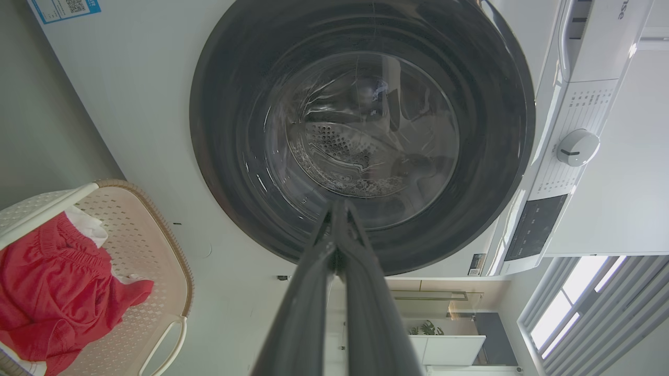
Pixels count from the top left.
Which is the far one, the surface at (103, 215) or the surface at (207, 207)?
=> The surface at (207, 207).
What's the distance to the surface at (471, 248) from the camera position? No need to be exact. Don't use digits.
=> Eighteen inches.
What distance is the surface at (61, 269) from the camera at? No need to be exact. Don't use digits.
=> Thirteen inches.
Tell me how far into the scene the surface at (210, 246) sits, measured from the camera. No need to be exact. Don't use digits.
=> Twenty-one inches.
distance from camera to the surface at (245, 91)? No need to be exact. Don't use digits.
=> Thirteen inches.
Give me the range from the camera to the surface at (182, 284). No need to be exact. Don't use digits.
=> Eighteen inches.
